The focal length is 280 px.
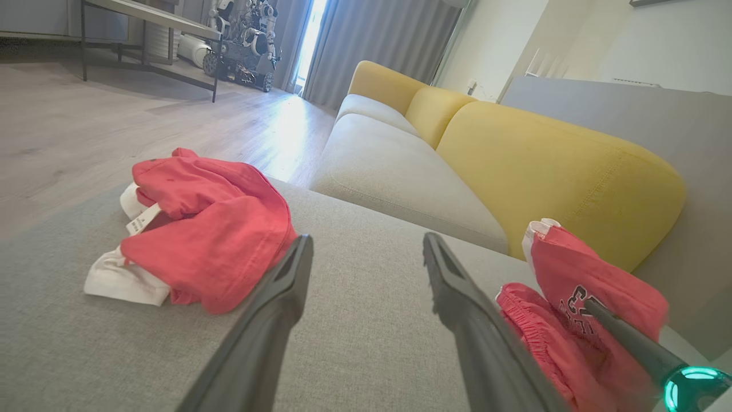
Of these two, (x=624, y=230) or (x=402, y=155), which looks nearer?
(x=624, y=230)

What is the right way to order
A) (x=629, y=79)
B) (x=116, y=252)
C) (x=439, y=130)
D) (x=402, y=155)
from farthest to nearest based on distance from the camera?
1. (x=439, y=130)
2. (x=629, y=79)
3. (x=402, y=155)
4. (x=116, y=252)

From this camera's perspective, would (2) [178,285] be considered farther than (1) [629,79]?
No

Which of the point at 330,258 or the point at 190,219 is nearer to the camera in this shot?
the point at 190,219

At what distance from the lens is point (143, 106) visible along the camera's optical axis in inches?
58.43

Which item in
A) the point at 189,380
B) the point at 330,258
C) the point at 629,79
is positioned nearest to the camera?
the point at 189,380

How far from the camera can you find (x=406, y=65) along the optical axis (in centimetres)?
344.1

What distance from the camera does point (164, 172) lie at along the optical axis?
0.26m

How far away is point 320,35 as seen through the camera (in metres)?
3.27

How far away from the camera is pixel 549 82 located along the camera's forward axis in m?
1.39

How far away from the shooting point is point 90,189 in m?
0.82

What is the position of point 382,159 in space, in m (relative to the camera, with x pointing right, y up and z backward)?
(0.050, 0.183, -0.867)

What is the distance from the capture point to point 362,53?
3373 millimetres

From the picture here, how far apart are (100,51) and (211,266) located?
3.13 metres

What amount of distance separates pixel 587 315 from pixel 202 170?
402 millimetres

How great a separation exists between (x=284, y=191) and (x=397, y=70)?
11.642 feet

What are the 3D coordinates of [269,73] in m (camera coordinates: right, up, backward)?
(-1.062, 1.594, -3.028)

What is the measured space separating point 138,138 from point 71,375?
54.25 inches

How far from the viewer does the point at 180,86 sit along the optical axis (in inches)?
81.19

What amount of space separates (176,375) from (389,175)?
65.2cm

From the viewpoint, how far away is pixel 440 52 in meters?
3.38

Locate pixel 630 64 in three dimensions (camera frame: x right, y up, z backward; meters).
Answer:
(1.248, 0.731, -1.248)

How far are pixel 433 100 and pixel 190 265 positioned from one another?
2.16 metres
